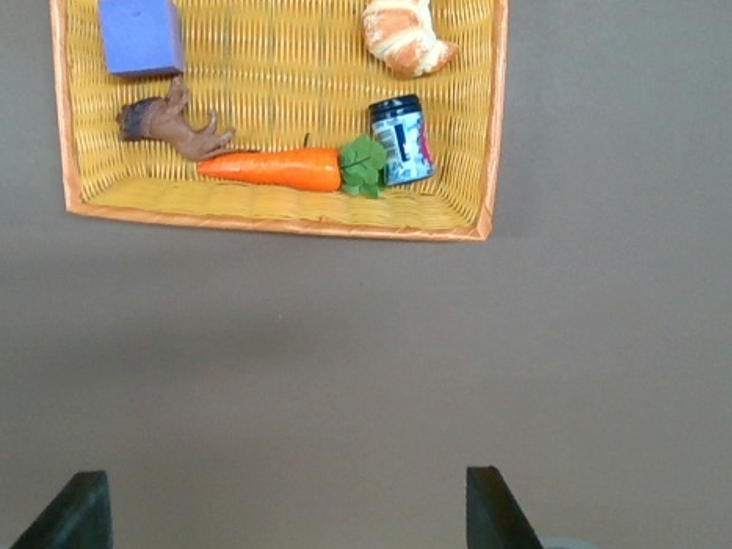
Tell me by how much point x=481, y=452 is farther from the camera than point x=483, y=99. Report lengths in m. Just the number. 0.115
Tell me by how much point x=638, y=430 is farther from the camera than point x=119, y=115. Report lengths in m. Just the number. 0.098
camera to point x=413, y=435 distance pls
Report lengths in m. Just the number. 0.662
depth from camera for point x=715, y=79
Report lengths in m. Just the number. 0.600
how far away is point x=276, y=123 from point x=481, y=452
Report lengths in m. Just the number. 0.410
